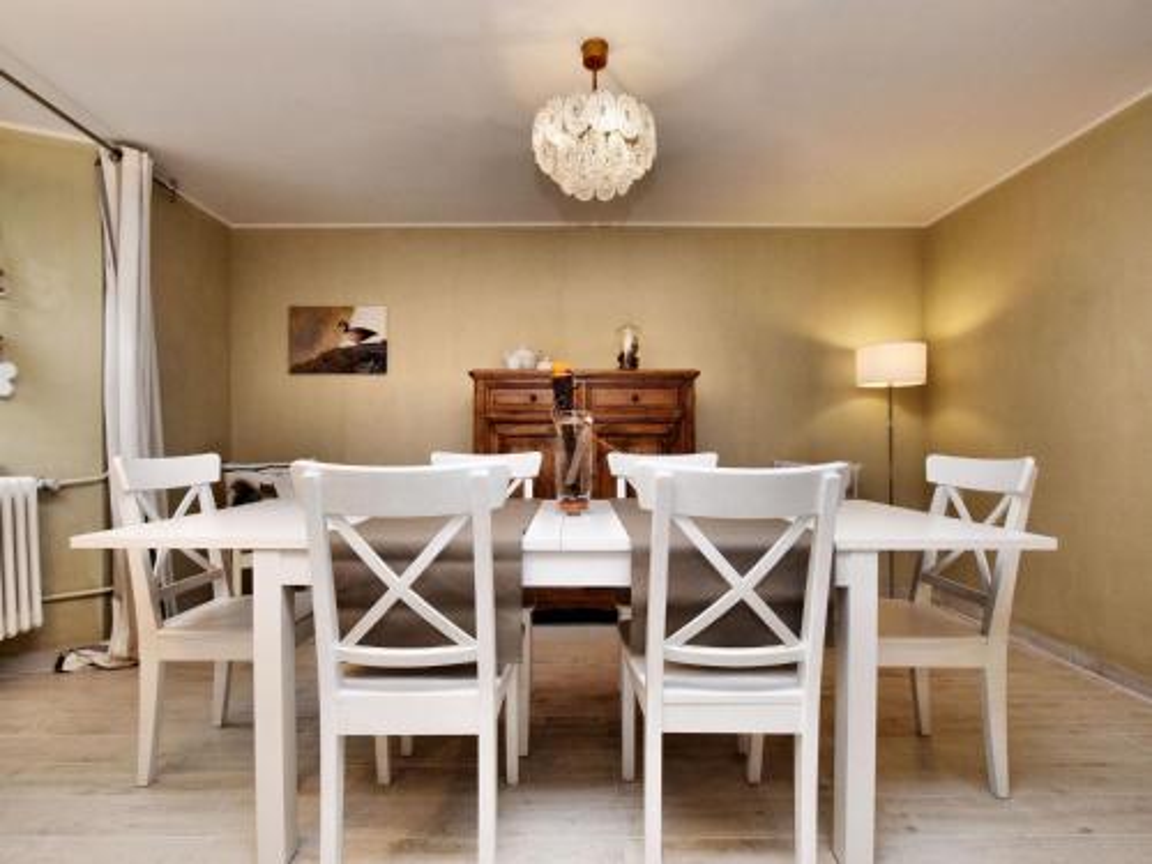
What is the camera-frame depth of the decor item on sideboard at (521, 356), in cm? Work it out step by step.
Edge pixels: (504, 359), (538, 358)
True size across the line of sight ≈ 21.6 cm
Size in pixels = √((538 - 504)² + (359 - 358)²) = 34 px
Focal length ≈ 660 px
Depth = focal length × true size / size in pixels = 660 × 21.6 / 34 = 419.3 cm
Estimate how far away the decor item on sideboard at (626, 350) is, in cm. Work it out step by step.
Edge pixels: (628, 325), (628, 370)
True size across the line of sight ≈ 28.5 cm
Size in pixels = 370 - 325 = 45 px
Depth = focal length × true size / size in pixels = 660 × 28.5 / 45 = 418.0 cm
